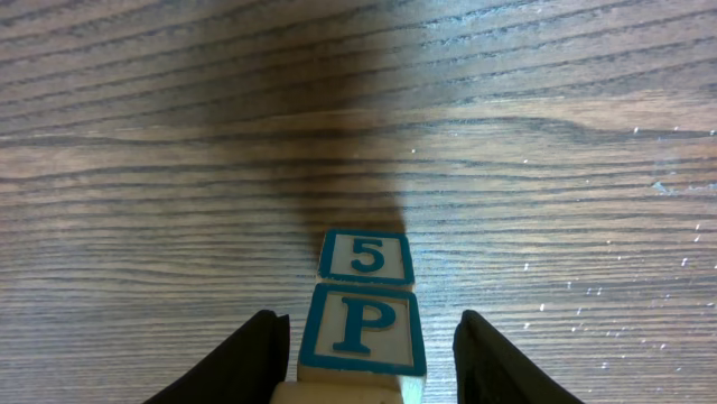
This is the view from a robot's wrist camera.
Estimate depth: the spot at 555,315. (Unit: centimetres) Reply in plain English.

I'd say 15.0 centimetres.

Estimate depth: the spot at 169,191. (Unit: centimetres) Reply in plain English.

I'd say 12.9 centimetres.

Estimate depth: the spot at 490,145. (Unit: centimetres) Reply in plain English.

I'd say 12.0 centimetres.

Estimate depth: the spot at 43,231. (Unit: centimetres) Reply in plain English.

I'd say 13.7 centimetres.

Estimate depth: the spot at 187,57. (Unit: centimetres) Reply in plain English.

I'd say 10.9 centimetres.

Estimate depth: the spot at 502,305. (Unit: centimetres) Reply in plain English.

I'd say 14.8 centimetres.

